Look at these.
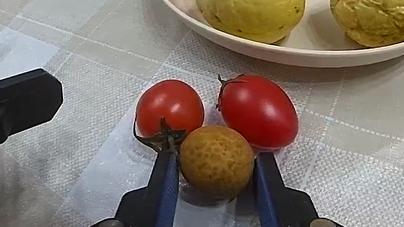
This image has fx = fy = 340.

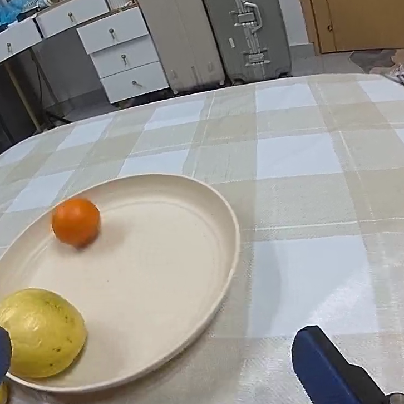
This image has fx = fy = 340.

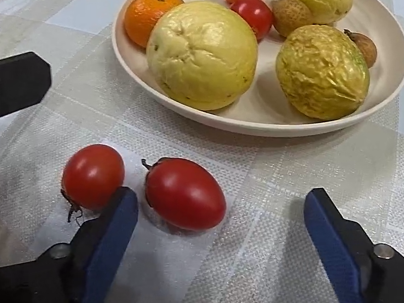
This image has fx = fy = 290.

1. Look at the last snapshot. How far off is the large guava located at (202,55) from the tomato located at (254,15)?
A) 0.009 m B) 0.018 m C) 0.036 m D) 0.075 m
D)
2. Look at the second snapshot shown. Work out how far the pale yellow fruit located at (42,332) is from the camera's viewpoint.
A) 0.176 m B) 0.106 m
A)
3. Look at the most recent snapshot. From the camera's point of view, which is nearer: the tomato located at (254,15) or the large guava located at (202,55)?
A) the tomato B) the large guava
B)
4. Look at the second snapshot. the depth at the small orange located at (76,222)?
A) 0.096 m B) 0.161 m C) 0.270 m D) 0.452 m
C)
